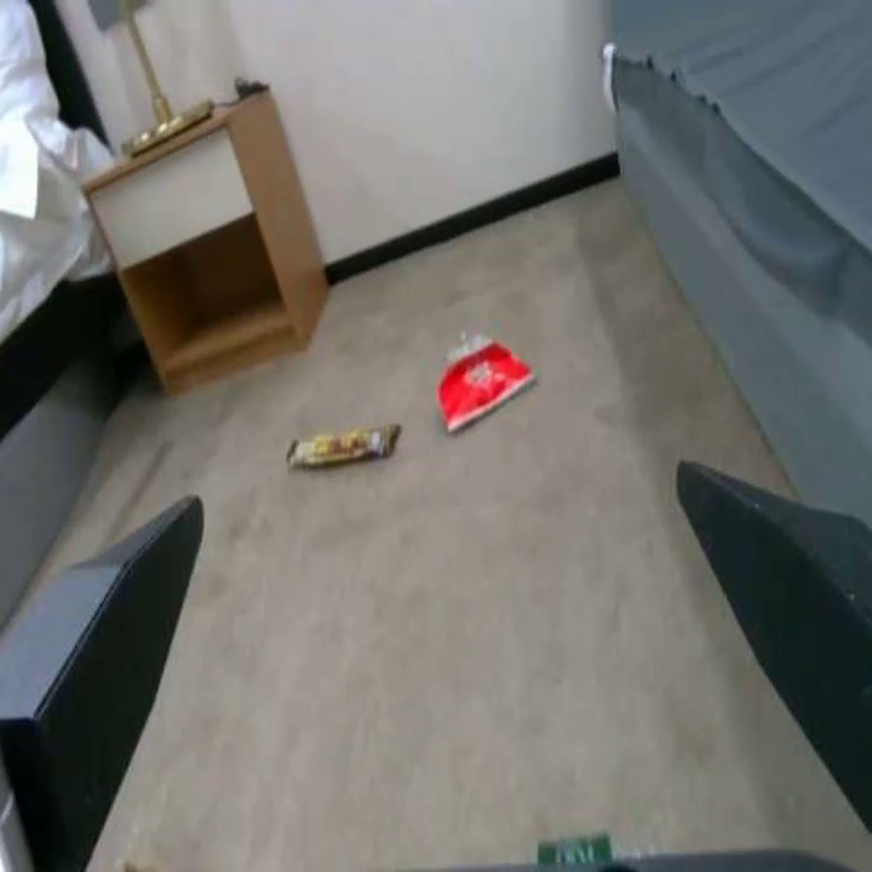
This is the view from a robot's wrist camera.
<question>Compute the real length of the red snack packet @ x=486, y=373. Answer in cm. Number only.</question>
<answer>14.3</answer>
